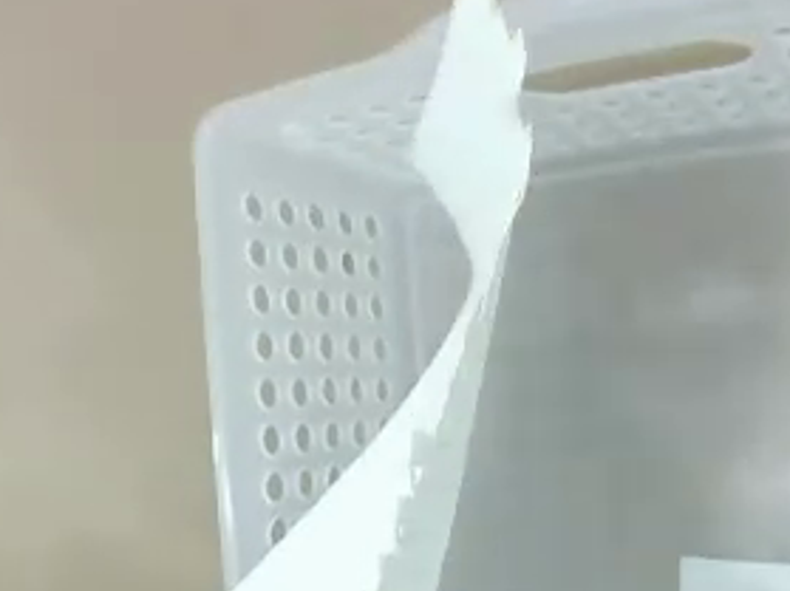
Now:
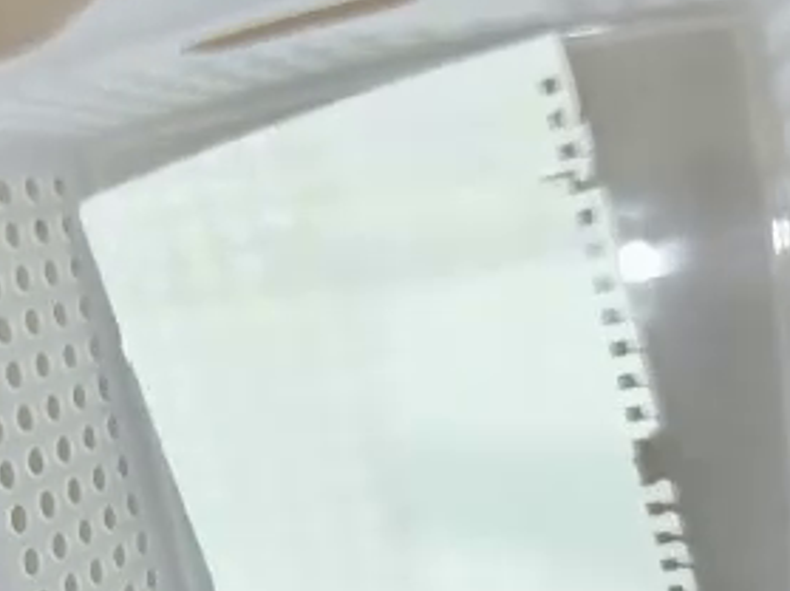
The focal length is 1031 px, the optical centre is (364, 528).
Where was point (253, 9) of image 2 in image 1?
[589, 43]
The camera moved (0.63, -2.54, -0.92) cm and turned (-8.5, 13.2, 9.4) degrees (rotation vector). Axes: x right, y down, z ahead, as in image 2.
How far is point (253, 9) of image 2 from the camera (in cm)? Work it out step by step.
Same point in image 1: (589, 43)
Lens distortion: too large to triangulate
Depth by eye: about 18.4 cm
